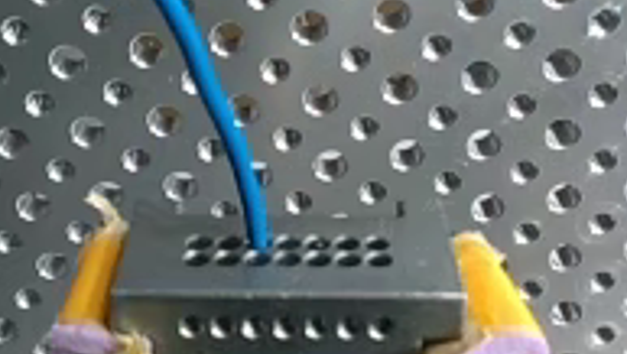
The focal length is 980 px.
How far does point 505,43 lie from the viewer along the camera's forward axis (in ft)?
0.786

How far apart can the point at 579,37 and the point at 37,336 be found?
17.1 cm

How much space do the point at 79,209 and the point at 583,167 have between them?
0.134m

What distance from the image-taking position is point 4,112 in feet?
0.799

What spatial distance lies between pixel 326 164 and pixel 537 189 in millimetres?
57

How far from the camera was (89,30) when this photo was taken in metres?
0.232

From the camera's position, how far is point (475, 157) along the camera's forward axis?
0.845ft

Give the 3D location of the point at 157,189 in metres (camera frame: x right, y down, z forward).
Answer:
(-0.041, 0.003, 0.258)

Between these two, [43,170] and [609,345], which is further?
[609,345]

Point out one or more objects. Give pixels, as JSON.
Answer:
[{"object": "small grey pinned connector", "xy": [290, 277]}]

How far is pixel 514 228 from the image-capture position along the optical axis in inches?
10.62

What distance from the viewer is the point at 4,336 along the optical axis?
0.936 feet

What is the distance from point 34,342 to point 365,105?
0.121 meters

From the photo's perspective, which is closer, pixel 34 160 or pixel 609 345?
pixel 34 160

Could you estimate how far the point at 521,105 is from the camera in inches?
9.99

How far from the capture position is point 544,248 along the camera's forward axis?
0.274 metres

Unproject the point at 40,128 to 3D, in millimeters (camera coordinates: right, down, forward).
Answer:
(-70, -12, 247)

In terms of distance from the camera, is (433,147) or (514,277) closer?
(433,147)
